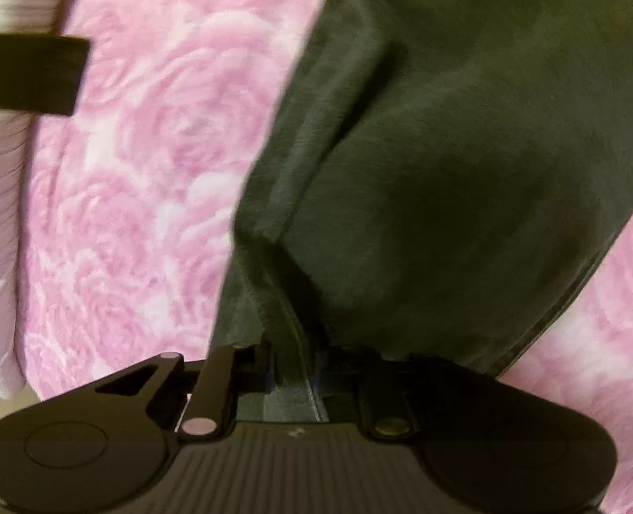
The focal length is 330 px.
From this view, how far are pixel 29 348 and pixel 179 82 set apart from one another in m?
0.598

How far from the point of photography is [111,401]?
0.061m

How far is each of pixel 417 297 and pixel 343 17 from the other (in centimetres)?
13.5

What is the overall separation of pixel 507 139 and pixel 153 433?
0.150 meters

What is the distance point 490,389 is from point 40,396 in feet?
2.611

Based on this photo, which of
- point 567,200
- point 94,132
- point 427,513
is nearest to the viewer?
point 427,513

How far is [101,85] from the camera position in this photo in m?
0.192

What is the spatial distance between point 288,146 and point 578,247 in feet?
0.472

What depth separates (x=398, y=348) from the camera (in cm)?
15.6

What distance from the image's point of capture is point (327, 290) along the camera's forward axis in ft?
0.507

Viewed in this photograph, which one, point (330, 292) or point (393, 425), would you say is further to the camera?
point (330, 292)

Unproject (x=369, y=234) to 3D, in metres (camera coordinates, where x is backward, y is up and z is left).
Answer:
(-0.140, 0.010, -0.023)

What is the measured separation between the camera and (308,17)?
139mm

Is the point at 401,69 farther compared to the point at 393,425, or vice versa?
the point at 401,69

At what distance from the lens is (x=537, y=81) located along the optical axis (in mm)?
101

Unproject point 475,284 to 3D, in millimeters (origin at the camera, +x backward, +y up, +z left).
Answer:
(-135, -12, -71)

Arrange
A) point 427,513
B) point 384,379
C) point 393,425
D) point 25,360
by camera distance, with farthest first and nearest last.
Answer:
point 25,360
point 384,379
point 393,425
point 427,513

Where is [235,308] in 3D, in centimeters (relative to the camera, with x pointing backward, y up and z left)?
(-20.0, -3.3, 5.1)

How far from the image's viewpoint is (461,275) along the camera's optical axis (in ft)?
0.445

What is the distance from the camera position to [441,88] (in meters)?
0.116

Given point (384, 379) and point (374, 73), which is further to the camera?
point (374, 73)

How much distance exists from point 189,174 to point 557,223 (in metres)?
0.208

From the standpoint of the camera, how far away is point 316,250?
152mm
